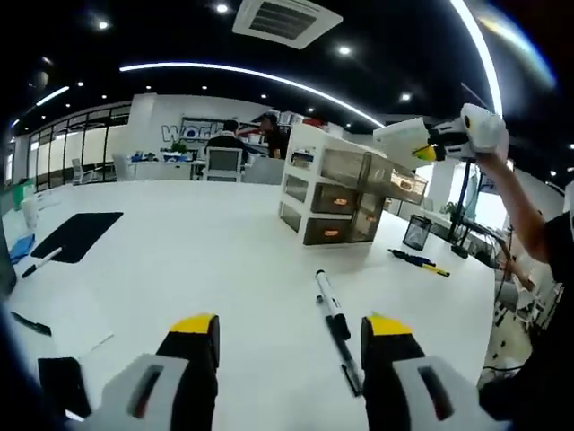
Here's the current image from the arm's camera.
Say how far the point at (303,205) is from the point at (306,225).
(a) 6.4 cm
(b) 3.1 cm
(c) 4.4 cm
c
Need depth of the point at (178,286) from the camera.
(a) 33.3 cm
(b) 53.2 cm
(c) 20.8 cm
c
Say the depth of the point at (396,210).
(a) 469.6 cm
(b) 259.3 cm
a
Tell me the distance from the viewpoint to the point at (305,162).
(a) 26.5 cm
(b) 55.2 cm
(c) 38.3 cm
c
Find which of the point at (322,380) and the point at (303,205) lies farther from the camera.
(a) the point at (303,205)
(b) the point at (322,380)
a
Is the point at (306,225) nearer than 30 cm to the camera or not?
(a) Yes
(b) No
b
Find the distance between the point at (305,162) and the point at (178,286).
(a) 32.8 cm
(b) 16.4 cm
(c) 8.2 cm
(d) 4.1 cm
a
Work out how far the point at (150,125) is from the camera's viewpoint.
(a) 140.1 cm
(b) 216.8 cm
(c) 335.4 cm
c
